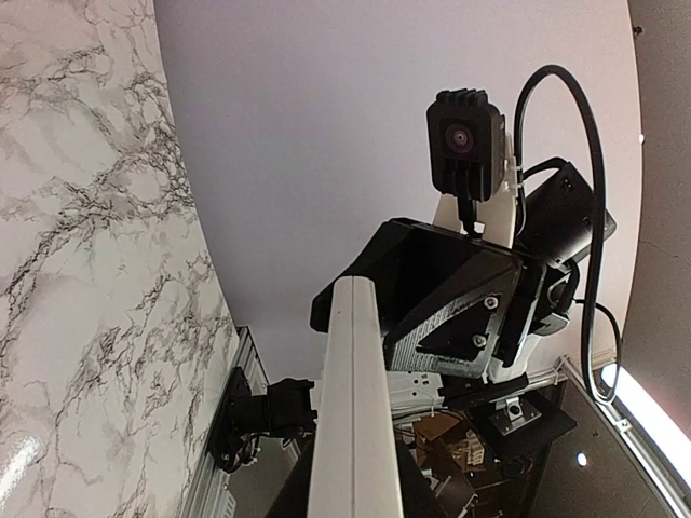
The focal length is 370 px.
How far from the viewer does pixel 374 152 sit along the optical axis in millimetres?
597

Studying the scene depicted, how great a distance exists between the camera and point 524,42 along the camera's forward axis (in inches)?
20.77

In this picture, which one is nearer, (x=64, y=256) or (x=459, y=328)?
(x=459, y=328)

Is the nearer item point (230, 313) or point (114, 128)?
point (114, 128)

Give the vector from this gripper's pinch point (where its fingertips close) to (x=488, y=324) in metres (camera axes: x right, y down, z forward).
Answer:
(0.066, -0.025, 0.077)

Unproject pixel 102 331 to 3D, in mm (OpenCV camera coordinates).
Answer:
(-243, 64, 294)

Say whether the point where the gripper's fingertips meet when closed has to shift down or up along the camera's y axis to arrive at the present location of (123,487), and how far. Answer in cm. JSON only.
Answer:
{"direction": "down", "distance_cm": 15.7}

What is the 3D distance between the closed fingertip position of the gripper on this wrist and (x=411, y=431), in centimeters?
81.0

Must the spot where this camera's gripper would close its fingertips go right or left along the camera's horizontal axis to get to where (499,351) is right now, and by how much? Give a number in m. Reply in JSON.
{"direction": "right", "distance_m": 0.081}

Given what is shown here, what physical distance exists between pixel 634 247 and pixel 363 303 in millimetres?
873

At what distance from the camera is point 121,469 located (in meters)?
0.262

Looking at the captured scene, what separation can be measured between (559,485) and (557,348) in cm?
310.3

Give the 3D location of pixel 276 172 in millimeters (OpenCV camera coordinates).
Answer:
(-128, -160, 597)

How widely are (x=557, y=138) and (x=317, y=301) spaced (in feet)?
2.138

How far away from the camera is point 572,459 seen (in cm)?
248.6

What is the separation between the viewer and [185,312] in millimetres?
481

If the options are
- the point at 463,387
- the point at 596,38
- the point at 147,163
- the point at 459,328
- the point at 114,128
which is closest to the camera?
the point at 459,328

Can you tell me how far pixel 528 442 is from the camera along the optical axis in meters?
0.718

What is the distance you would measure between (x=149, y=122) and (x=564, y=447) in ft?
11.990

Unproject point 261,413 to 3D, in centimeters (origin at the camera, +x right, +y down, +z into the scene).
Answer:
(-13.9, 22.7, 52.0)

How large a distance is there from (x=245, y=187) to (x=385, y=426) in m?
0.587

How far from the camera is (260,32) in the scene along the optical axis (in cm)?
50.7

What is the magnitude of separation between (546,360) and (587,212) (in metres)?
0.714

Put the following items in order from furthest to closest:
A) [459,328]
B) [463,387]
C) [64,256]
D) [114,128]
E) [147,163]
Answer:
[463,387]
[147,163]
[114,128]
[64,256]
[459,328]

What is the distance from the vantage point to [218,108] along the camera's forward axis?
21.49 inches

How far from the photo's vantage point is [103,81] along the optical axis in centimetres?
32.3

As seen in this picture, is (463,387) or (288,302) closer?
(463,387)
